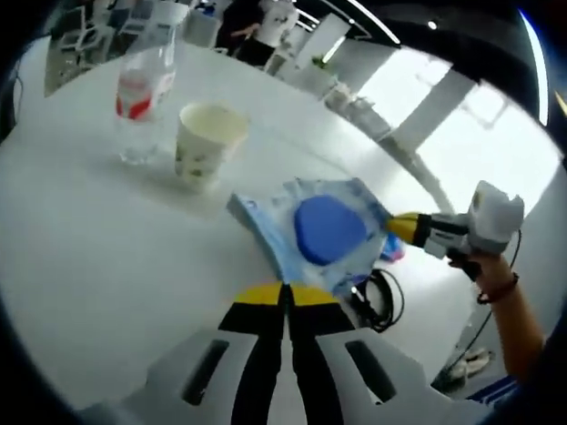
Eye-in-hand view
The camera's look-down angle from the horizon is 41 deg.
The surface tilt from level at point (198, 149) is 84 deg.
